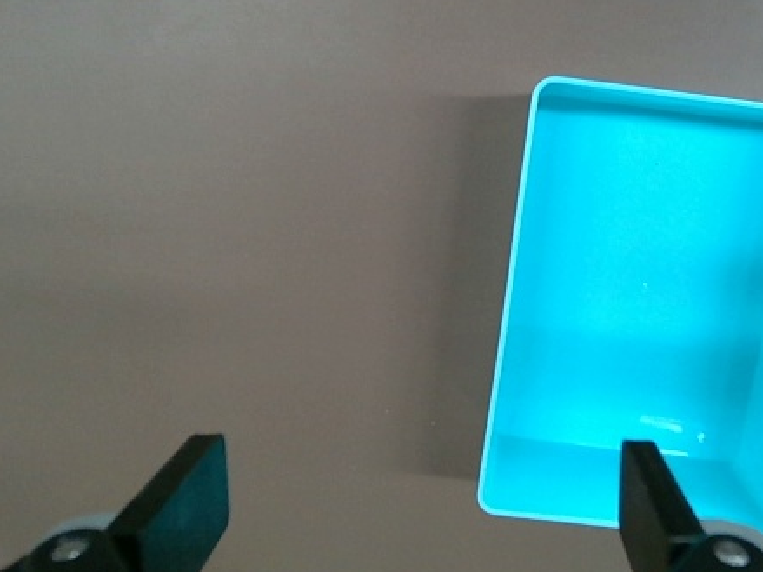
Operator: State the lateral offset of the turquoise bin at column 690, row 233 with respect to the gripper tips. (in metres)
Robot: right 0.196
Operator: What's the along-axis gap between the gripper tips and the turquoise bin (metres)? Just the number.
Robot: 0.397
